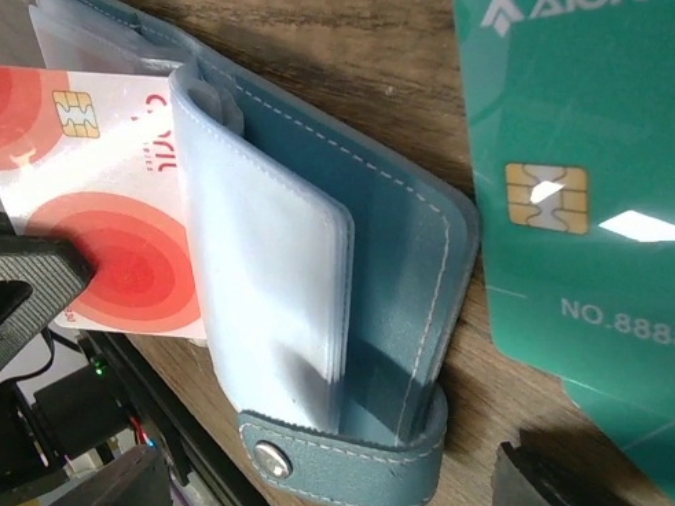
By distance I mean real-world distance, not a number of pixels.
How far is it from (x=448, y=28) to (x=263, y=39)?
44mm

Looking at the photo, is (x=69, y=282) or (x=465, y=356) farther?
(x=69, y=282)

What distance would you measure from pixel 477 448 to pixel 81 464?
0.428m

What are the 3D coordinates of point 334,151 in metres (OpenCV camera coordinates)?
(0.000, -0.017, 0.091)

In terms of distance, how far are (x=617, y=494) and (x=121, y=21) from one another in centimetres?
14.3

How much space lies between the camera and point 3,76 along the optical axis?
11.7 cm

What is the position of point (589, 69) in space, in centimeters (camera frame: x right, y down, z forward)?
(2.6, -1.9, 5.7)

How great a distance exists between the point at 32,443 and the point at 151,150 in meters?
0.352

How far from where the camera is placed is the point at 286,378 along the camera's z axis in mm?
116

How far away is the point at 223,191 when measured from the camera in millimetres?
104

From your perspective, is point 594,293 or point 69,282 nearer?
point 594,293

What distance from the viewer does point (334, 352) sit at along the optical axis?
9.7 cm

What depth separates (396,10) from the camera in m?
0.075

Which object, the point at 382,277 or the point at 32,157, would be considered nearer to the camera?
the point at 382,277

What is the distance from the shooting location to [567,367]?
0.249 feet

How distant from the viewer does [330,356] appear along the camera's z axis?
0.099 m

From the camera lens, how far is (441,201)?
0.254 ft

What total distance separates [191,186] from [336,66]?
0.044 metres

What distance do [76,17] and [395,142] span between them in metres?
0.099

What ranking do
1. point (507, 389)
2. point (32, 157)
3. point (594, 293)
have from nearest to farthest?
point (594, 293)
point (507, 389)
point (32, 157)

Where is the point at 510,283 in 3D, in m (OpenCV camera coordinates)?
(0.025, 0.005, 0.078)

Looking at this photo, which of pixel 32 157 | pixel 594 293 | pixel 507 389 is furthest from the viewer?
pixel 32 157

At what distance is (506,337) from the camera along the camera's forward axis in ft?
0.272
